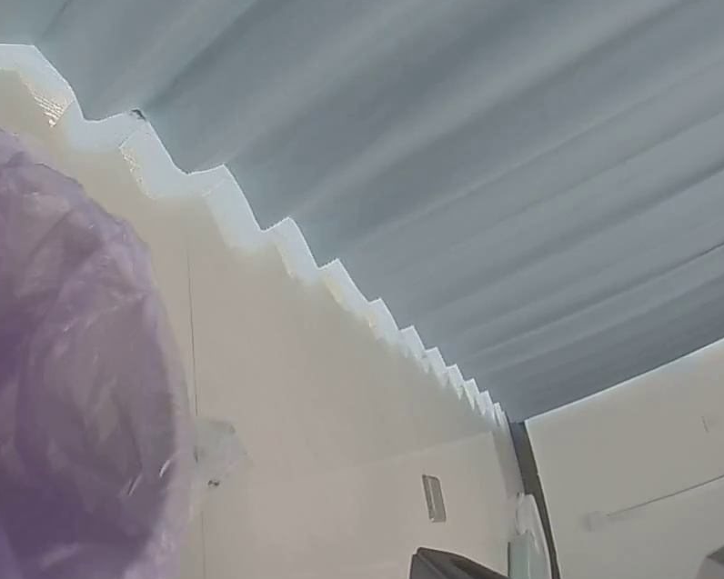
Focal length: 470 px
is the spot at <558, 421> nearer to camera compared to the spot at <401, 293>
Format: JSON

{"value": false}

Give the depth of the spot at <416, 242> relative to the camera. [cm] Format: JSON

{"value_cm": 108.2}

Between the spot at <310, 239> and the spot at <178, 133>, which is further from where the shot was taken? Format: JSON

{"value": "spot at <310, 239>"}

